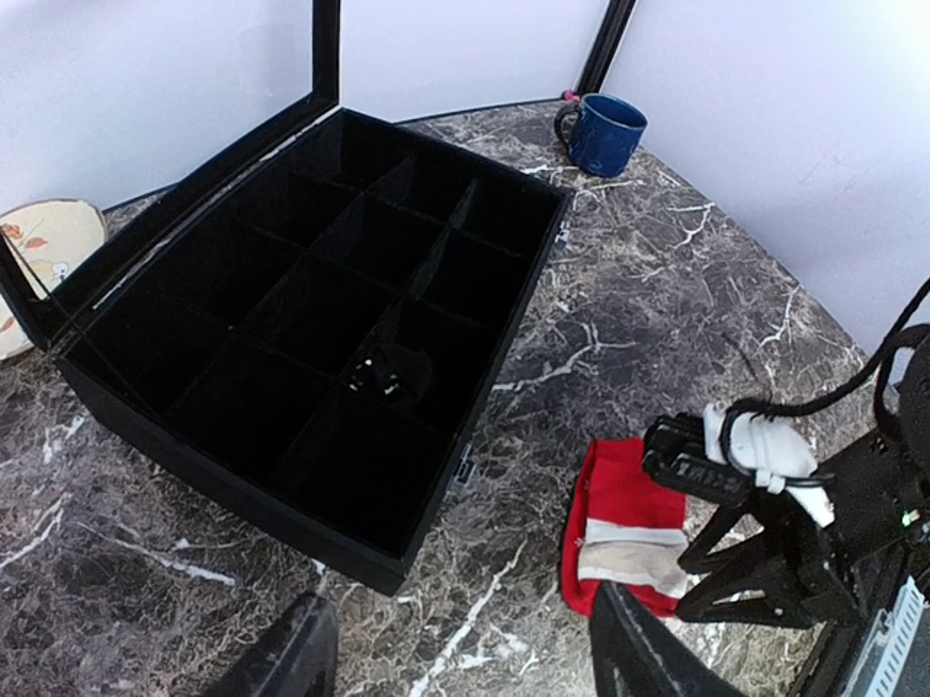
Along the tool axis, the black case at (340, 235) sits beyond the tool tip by 32.3 cm.
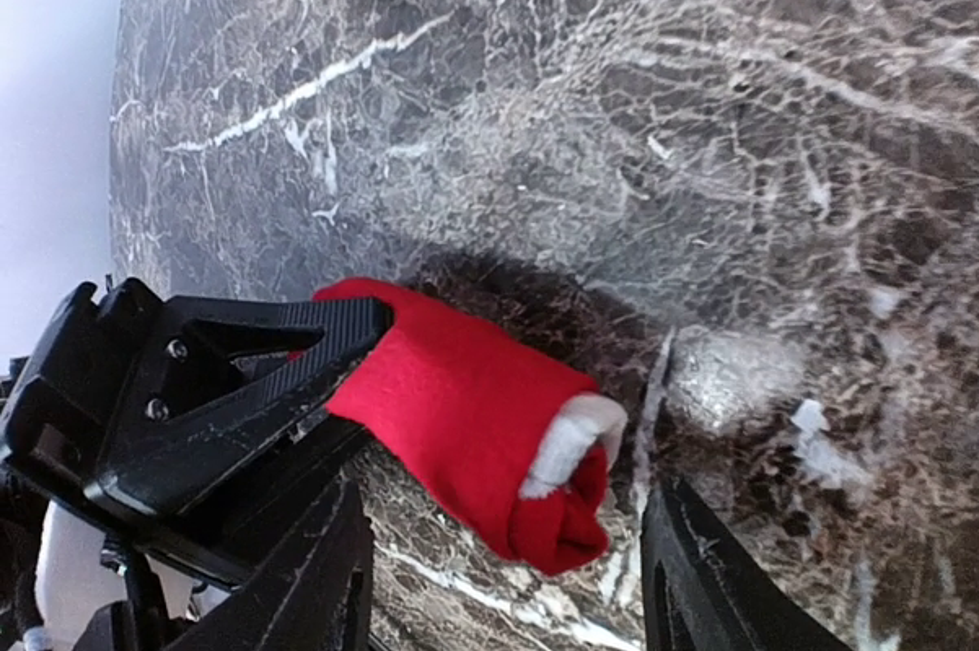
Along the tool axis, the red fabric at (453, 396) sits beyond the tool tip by 2.4 cm.
